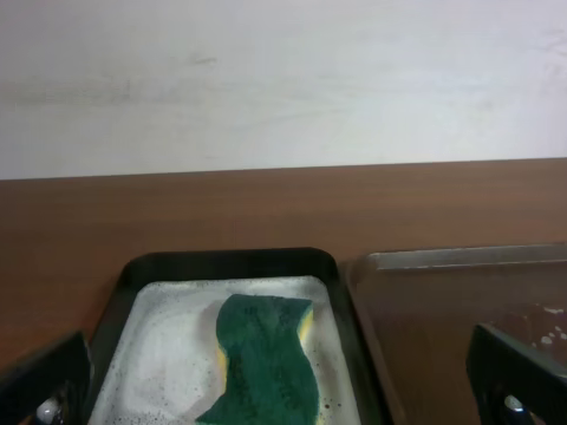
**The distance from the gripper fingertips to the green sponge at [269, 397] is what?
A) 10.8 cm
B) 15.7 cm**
B) 15.7 cm

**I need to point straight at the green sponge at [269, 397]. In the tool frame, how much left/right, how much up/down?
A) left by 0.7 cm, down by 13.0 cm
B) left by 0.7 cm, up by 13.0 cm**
A) left by 0.7 cm, down by 13.0 cm

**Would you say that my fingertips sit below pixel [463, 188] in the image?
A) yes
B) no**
A) yes

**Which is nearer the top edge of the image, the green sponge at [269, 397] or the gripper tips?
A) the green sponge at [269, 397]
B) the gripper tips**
B) the gripper tips

